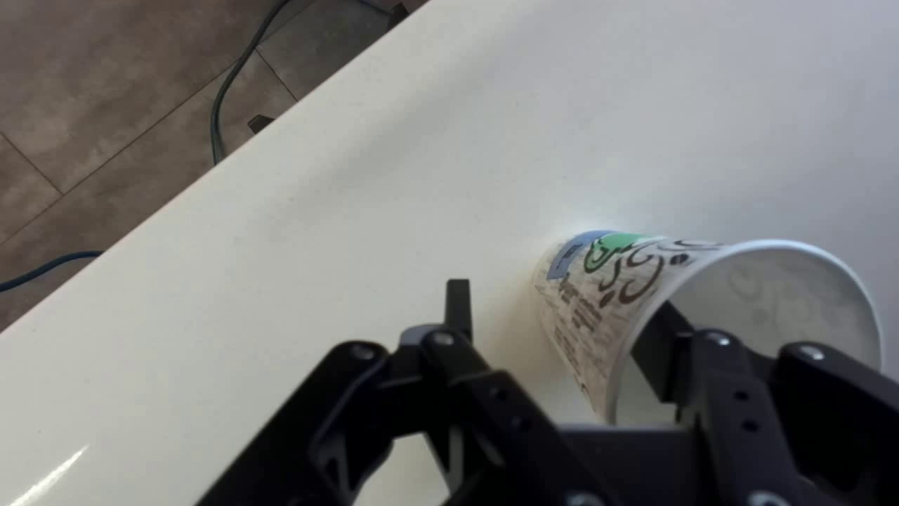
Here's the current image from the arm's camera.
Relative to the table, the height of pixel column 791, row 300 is 9.5 cm.
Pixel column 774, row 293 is 9.0 cm above the table.
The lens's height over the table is 23.5 cm.
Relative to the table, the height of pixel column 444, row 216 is 0.0 cm.
